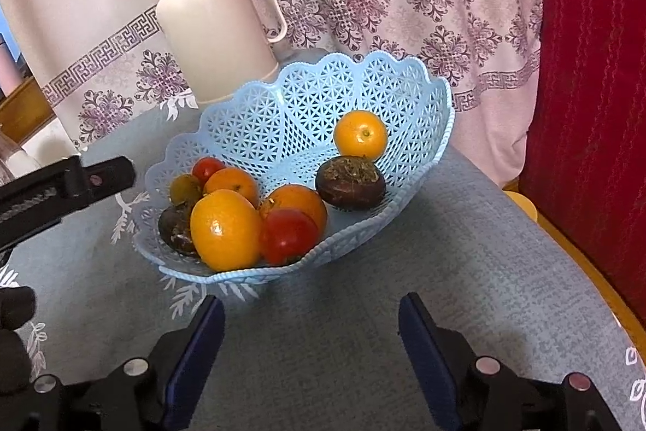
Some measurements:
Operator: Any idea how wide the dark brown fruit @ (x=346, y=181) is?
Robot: 4.0 cm
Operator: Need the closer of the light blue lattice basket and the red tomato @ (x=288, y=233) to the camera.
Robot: the red tomato
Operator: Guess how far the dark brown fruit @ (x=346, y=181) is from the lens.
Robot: 18.8 cm
